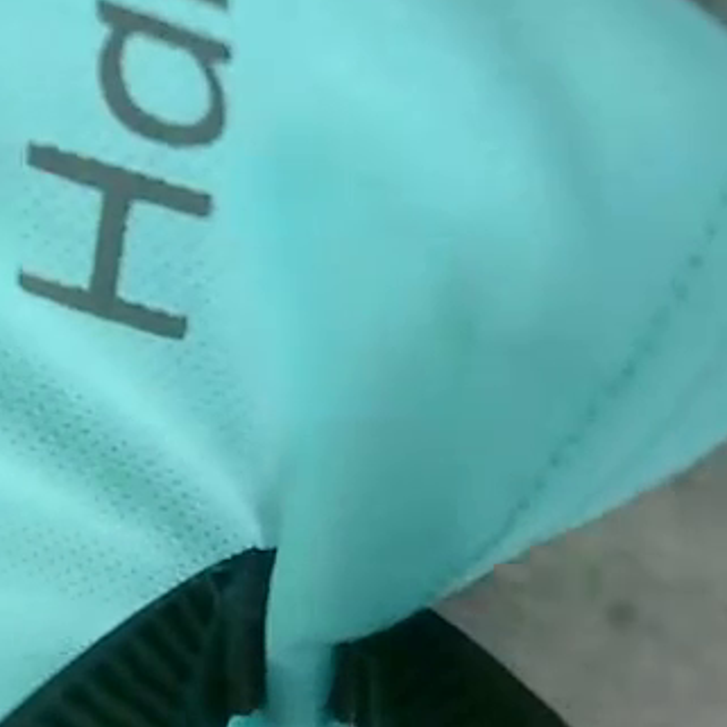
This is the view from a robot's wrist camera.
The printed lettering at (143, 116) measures 0.014 m across.
